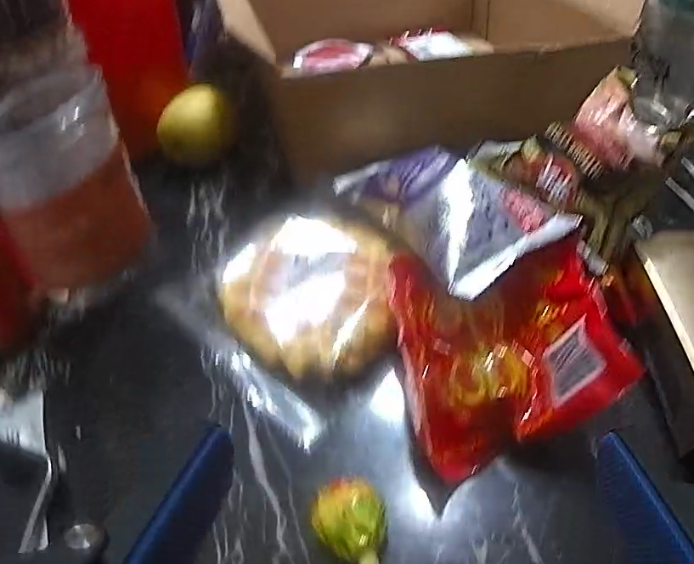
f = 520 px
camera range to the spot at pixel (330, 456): 20.2 cm
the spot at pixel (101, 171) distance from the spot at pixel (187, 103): 10.9 cm
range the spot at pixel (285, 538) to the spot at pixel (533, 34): 42.5 cm
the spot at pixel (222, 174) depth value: 34.9 cm
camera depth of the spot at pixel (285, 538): 18.0 cm
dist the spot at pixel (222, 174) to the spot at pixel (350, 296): 17.1 cm
